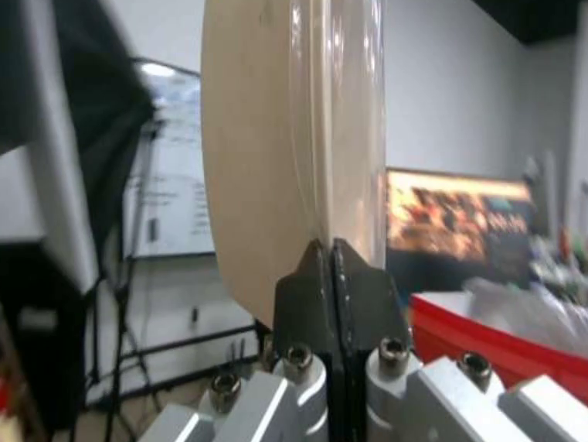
Prompt: Is pixel column 160, row 26 farther from the camera than pixel column 222, row 358, or is it the other way around?
Response: pixel column 222, row 358

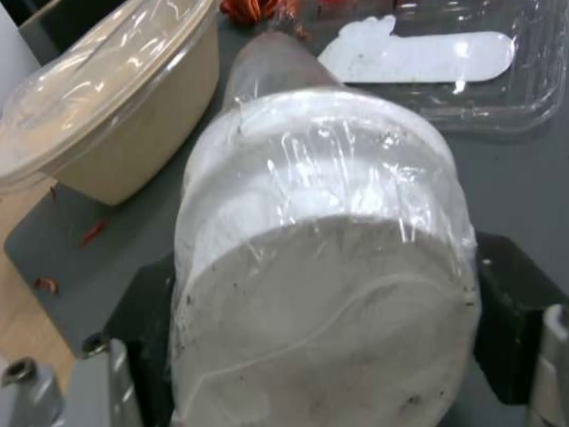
Prompt: Is pixel column 474, row 201 farther from the camera than pixel column 449, row 82, or is it the other way around?
Response: pixel column 449, row 82

